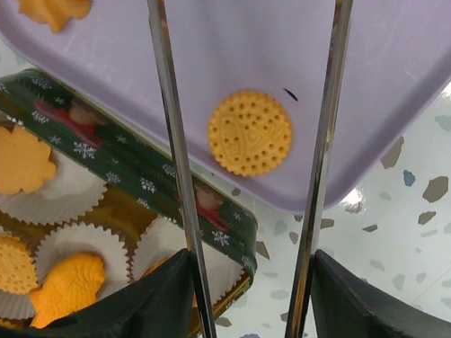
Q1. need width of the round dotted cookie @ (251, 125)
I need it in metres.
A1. 0.046

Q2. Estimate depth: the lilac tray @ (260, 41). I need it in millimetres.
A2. 181

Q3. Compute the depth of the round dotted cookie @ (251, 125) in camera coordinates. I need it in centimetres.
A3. 19.4

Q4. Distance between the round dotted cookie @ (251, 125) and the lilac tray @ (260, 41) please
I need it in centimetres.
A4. 4.2

